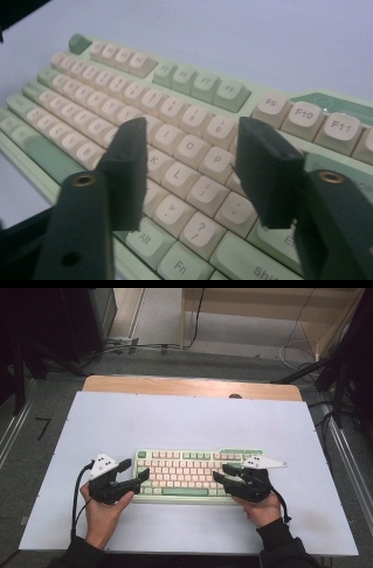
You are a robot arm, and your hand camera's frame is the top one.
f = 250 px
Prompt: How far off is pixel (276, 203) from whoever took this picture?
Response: Close to 7.8 cm.

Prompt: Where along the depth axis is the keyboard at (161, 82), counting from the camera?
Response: It's roughly 19.4 cm from the lens.

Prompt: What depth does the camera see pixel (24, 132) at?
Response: I'd say 19.6 cm.

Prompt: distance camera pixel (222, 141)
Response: That's 14.9 cm.

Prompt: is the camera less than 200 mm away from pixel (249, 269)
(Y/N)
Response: Y

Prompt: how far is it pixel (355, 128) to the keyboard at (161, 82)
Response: They're about 12.8 cm apart.

